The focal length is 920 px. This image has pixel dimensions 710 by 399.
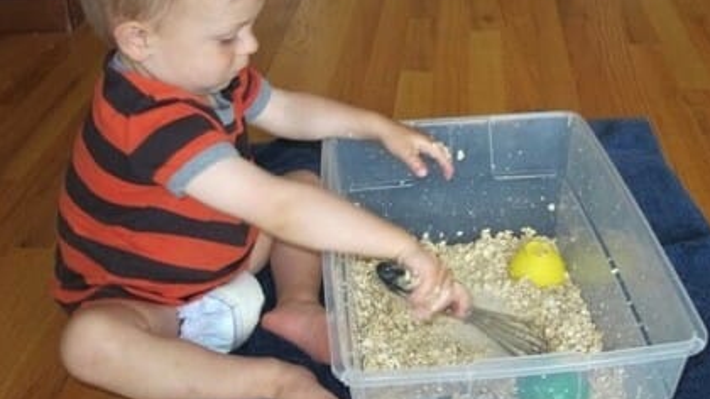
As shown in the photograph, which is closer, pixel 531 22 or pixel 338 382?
pixel 338 382

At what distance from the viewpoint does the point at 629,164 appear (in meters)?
1.24

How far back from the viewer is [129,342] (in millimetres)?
835

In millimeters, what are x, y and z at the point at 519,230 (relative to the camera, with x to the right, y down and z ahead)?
(207, 39, 1147)

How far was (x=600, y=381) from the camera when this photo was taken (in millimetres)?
781

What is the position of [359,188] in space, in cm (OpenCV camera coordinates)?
(1, -1, 113)

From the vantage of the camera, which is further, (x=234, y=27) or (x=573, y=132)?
(x=573, y=132)

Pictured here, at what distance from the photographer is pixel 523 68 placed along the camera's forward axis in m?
1.57

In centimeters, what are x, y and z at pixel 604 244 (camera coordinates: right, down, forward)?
(28, 5, 101)

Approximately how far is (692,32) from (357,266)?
3.19ft

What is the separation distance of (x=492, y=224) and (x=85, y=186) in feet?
1.68

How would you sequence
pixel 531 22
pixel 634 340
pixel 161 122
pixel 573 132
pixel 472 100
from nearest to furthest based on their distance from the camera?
pixel 161 122
pixel 634 340
pixel 573 132
pixel 472 100
pixel 531 22

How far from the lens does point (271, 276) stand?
1.08 metres

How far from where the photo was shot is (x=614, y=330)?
0.96 m

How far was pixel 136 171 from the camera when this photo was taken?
797 mm

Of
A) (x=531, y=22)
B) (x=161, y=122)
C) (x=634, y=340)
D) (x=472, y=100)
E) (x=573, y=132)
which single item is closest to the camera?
(x=161, y=122)

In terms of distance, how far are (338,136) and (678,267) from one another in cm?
42

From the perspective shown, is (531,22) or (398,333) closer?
(398,333)

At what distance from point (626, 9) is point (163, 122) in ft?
4.14

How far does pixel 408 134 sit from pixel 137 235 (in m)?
0.32

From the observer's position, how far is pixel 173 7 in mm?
758

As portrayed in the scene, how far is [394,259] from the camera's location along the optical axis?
796 millimetres

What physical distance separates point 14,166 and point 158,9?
2.24 feet
